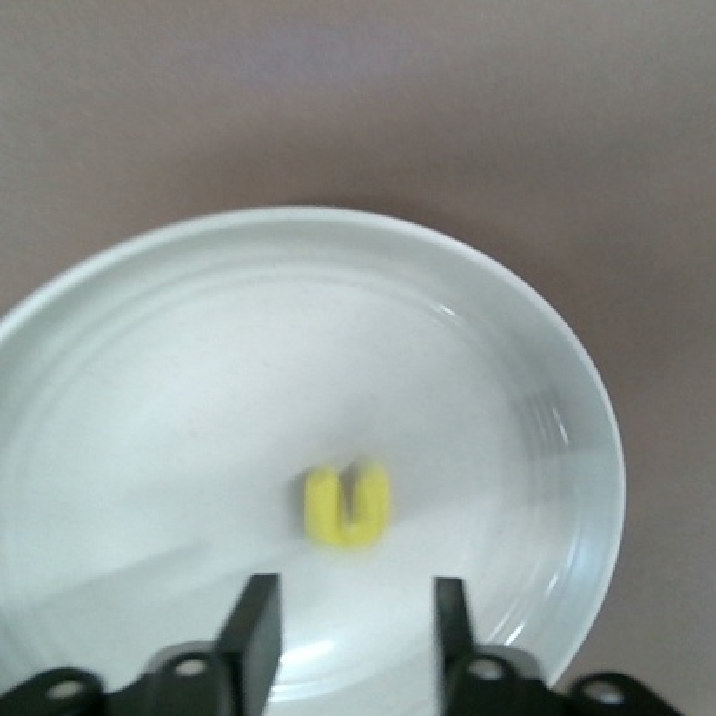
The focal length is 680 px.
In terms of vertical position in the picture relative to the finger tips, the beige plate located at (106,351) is further up.
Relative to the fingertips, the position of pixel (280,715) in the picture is lower.
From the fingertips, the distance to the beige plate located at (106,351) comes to 4in.
